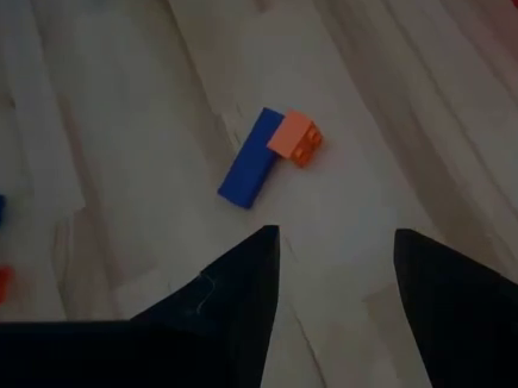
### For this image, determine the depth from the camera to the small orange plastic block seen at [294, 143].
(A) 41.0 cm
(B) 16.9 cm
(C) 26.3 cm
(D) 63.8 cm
(C)

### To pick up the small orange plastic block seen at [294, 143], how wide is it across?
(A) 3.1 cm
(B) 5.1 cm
(A)

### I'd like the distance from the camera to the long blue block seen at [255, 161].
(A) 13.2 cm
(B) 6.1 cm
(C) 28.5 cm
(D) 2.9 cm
(C)

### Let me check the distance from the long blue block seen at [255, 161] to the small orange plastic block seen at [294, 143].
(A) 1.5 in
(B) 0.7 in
(A)

